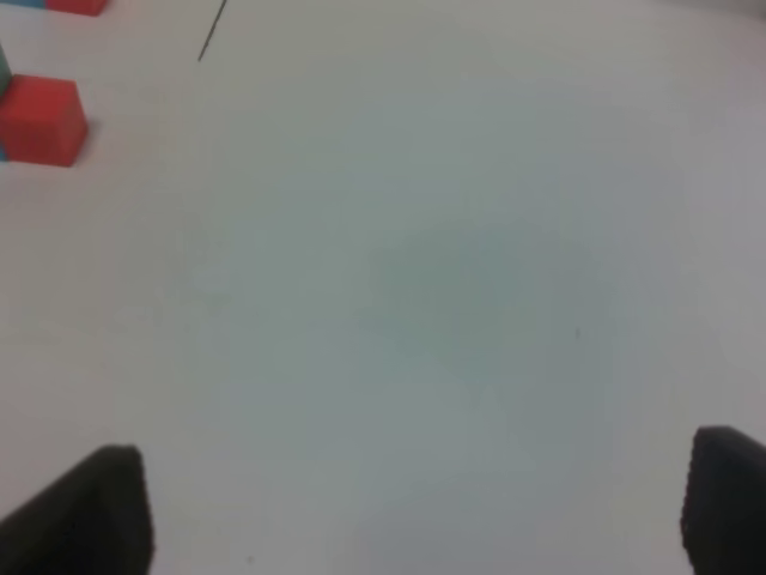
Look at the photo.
the red cube at (42, 116) depth from viewpoint ... 45 centimeters
required lateral move for the red cube at (42, 116) ... Left
